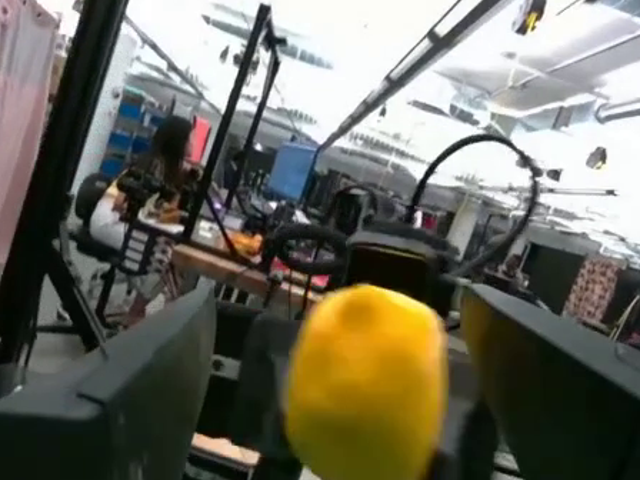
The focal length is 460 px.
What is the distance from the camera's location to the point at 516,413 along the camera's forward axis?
8.8 cm

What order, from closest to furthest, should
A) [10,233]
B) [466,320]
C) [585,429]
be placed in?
[585,429] → [466,320] → [10,233]

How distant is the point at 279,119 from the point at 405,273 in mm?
4820

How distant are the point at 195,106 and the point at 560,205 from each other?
12.918 feet

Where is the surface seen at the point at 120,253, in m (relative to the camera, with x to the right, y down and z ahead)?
(-0.928, 0.063, 2.101)

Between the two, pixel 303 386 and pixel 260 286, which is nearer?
pixel 303 386

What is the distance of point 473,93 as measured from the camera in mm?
5005

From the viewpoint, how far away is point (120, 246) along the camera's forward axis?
210.2cm

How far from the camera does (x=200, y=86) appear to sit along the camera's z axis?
182.80 inches

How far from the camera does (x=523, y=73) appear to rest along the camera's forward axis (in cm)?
438.5

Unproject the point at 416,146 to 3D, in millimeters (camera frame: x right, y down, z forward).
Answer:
(1027, -1006, 5046)

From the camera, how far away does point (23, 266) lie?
1.598ft

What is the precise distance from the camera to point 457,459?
0.15 meters

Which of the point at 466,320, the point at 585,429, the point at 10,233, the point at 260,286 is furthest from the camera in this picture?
the point at 10,233

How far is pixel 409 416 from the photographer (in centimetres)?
11.8

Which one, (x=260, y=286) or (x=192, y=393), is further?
(x=260, y=286)

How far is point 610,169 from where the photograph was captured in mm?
4653

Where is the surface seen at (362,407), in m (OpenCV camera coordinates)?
(0.010, 0.042, 0.118)

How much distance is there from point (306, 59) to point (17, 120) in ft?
9.21

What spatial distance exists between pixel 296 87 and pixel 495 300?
4953mm

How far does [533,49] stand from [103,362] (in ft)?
15.13

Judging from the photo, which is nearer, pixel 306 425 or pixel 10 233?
pixel 306 425

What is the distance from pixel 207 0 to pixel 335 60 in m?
1.38
